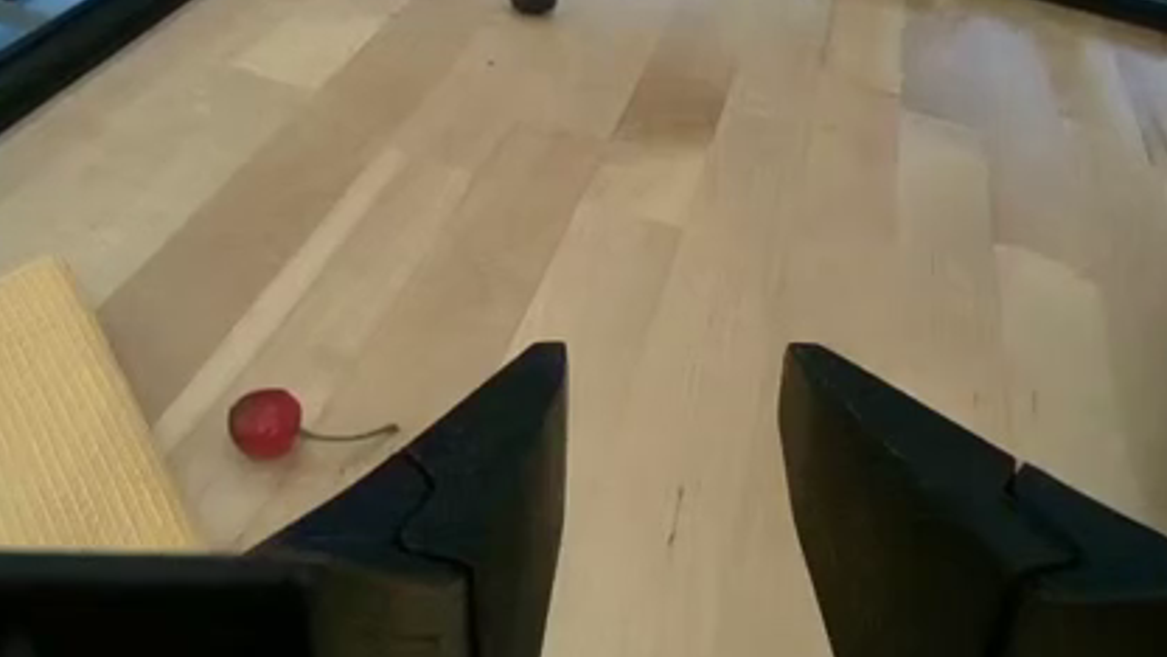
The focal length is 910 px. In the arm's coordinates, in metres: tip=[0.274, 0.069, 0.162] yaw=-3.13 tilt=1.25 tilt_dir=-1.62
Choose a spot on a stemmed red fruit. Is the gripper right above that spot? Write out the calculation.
Stemmed red fruit: pixel (265, 425)
Where the gripper would land: below the picture
Gap right in the picture ≈ -0.084 m
Gap up in the picture ≈ 0.107 m
Picture right, in the arm's axes = (cos(yaw), sin(yaw)) = (cos(-3.13), sin(-3.13)) = (-1.000, -0.012)
Picture up, in the arm's axes = (-sin(yaw), cos(yaw)) = (0.012, -1.000)
Move = gap right * picture right + gap up * picture up = -0.084 * (-1.000, -0.012) + 0.107 * (0.012, -1.000) = (0.085, -0.106) m
Goal = tip + move = (0.274, 0.069) + (0.085, -0.106) = (0.359, -0.037) m
Distance to move = sqrt(0.085^2 + (-0.106)^2) = 0.136 m
Lined up (within 0.02 m)? 0.136 >= 0.02, so no
